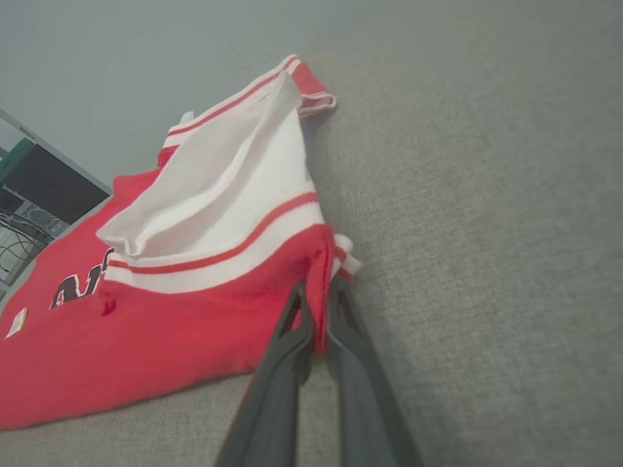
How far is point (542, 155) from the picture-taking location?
107 mm

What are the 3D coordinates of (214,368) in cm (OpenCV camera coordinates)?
(-3.9, 5.4, 12.3)

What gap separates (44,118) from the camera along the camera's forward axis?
658mm

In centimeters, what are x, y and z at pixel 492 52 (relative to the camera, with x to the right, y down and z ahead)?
(8.4, -8.3, 15.1)

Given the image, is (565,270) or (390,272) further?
(390,272)

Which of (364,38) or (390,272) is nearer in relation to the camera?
(390,272)

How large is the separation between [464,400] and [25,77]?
837mm

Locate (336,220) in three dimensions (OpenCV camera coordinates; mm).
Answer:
(11, -5, 139)

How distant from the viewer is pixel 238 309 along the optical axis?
12.8cm

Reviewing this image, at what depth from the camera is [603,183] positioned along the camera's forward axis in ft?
0.299

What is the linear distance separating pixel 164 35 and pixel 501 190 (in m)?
0.649

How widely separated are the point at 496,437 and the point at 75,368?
8.13 inches

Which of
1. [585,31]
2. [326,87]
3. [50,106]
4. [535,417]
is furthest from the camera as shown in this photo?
[50,106]

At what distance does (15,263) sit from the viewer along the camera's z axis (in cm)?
165.7

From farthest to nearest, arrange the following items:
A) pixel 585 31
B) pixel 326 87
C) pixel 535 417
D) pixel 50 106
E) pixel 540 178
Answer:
pixel 50 106 → pixel 326 87 → pixel 585 31 → pixel 540 178 → pixel 535 417

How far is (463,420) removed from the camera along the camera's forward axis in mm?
78

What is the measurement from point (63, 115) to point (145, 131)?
0.506 feet

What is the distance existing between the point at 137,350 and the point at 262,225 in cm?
9.2

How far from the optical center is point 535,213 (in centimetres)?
9.7

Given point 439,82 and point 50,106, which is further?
point 50,106

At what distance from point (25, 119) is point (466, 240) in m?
0.869

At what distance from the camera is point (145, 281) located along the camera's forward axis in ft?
0.516

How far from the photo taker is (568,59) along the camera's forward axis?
12.4cm
